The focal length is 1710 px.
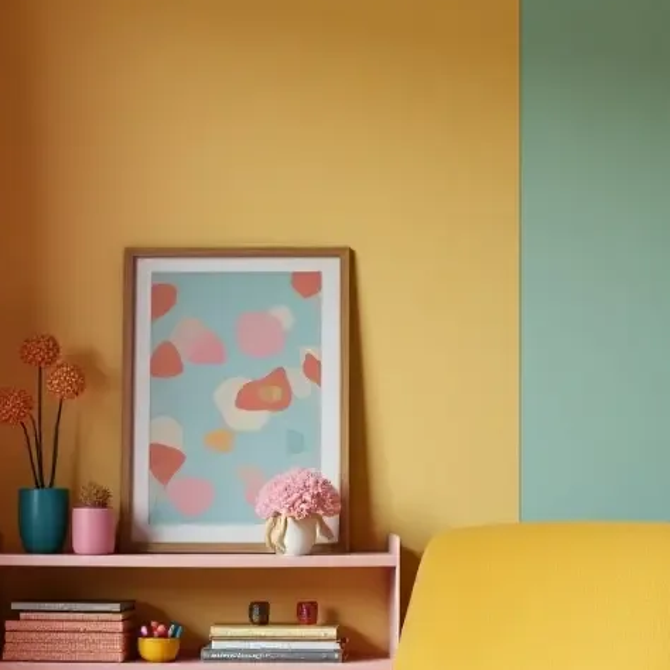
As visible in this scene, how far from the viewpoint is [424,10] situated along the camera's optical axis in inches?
160

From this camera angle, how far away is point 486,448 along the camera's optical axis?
3971 millimetres

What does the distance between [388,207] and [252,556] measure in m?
0.90

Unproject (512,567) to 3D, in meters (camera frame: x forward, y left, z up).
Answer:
(3.55, -0.37, -0.49)

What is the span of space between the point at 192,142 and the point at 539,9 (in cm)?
86

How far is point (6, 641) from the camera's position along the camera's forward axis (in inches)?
148

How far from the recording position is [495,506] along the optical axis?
13.0 ft

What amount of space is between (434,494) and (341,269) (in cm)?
57

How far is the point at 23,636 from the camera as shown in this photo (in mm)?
3753

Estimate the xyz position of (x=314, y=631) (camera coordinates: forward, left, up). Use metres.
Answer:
(3.75, 0.05, -0.65)

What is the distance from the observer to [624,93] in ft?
13.2

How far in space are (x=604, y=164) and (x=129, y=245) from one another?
1122 mm

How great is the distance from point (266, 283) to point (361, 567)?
2.29ft

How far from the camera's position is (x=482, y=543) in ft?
11.9

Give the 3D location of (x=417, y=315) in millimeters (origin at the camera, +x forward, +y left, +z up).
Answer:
(4010, -193, 44)

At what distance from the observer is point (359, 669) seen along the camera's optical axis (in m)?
3.71

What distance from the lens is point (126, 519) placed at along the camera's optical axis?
395cm

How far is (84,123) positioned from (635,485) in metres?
1.54
